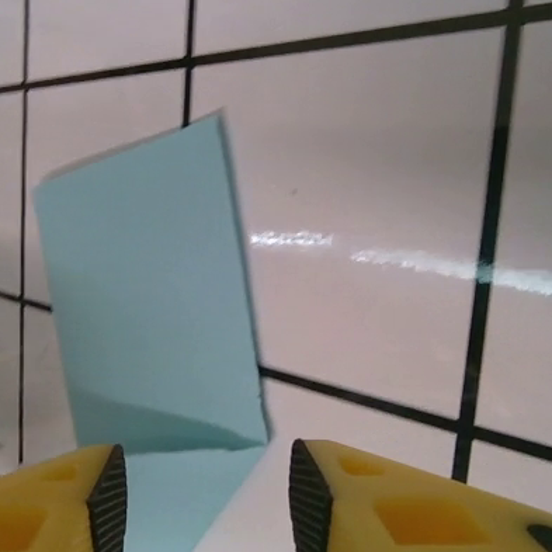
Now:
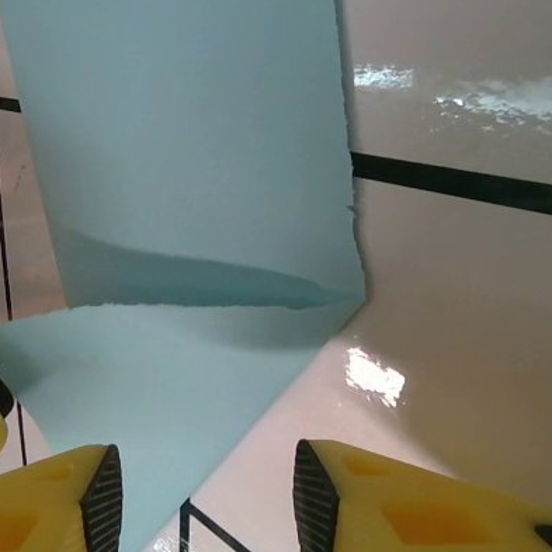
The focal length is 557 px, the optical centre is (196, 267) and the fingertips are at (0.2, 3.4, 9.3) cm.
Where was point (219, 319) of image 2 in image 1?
[187, 457]
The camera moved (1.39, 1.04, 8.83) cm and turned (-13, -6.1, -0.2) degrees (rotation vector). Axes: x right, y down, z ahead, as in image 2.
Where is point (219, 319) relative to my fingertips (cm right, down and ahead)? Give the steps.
In image 1: (187, 457)
Lens distortion: small
Corrected for the turn = (187, 457) rotated by (13, 6.1, 0.2) degrees = (245, 324)
Shift in x = 245 − 219 = 26 px
Pixels from centre = 245 − 196 = 49 px
Depth = (focal length × move right − pixels from centre × move ahead) ÷ shift = (557 × 1.39 − 49 × 8.83) ÷ 26 = (774.23 − 432.67) ÷ 26 = 341.56 ÷ 26 = 13.1 cm
Right of the camera = (x − centre x) × depth ÷ focal length = (219 − 196) × 13.1 ÷ 557 = 0.5 cm
Down from the camera = (y − centre y) × depth ÷ focal length = (319 − 267) × 13.1 ÷ 557 = 1.2 cm
From the fingertips = (right, down, depth) − fingertips = (0.5, 1.2, 13.1) − (0.2, 3.4, 9.3) = (0.3, -2.2, 3.8) cm
Is that point where the fingertips would close? no
